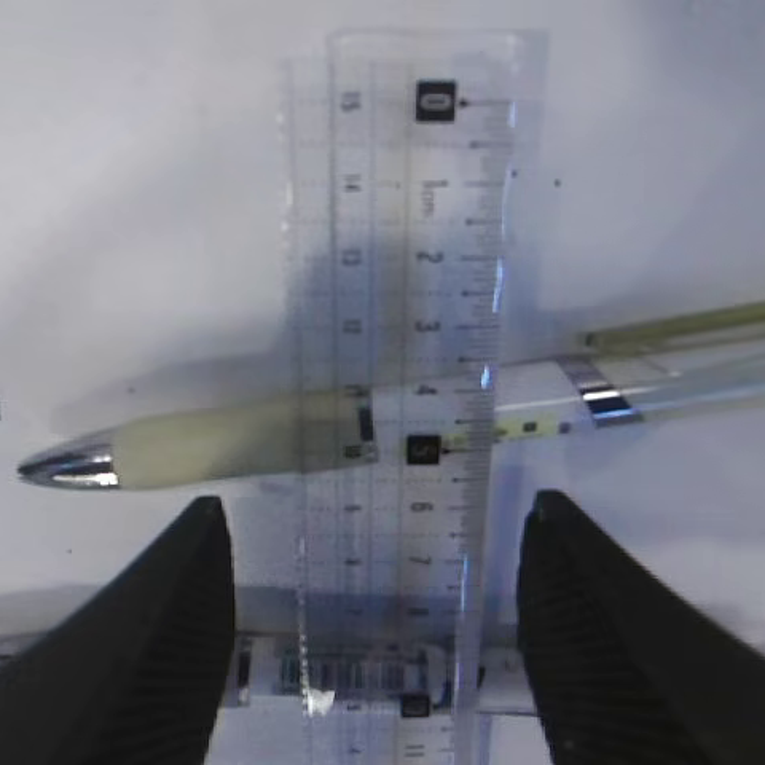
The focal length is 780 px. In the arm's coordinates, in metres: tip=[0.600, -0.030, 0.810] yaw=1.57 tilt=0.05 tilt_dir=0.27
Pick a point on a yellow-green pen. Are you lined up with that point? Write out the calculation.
Yellow-green pen: pixel (266, 440)
Spot straight below the gripper: (372, 510)
Offset right in the picture ≈ -0.016 m
Offset up in the picture ≈ 0.012 m
Picture right, in the arm's axes = (cos(yaw), sin(yaw)) = (cos(1.57), sin(1.57)) = (0.001, 1.000)
Picture up, in the arm's axes = (-sin(yaw), cos(yaw)) = (-1.000, 0.001)
Move = offset right × picture right + offset up × picture up = -0.016 × (0.001, 1.000) + 0.012 × (-1.000, 0.001) = (-0.012, -0.016) m
Goal = tip + move = (0.600, -0.030) + (-0.012, -0.016) = (0.588, -0.046) m
Length of the move = √((-0.012)² + (-0.016)²) = 0.02000 m
Lined up (within 0.02 m)? 0.02000 ≥ 0.02, so no
